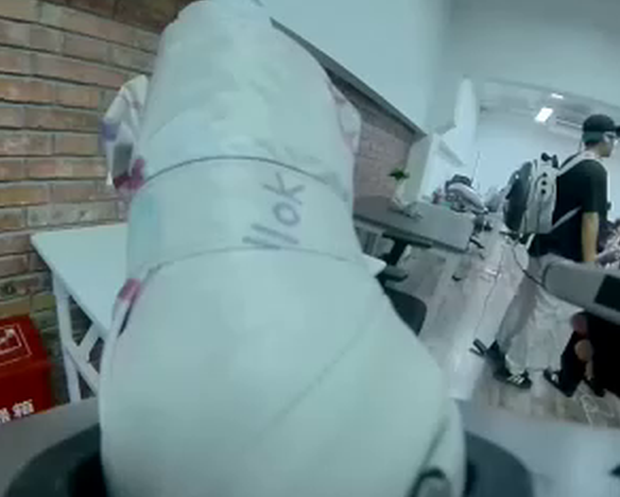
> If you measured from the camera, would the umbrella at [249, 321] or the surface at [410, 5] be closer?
It looks like the umbrella at [249, 321] is nearer.
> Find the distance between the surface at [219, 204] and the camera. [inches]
3 inches or so.
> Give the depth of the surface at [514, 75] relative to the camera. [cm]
Its depth is about 266 centimetres.
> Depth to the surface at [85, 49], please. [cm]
About 56 centimetres.
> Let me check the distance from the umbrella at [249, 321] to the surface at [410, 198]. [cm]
That's roughly 337 centimetres.
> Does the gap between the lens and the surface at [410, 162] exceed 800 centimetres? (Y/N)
N
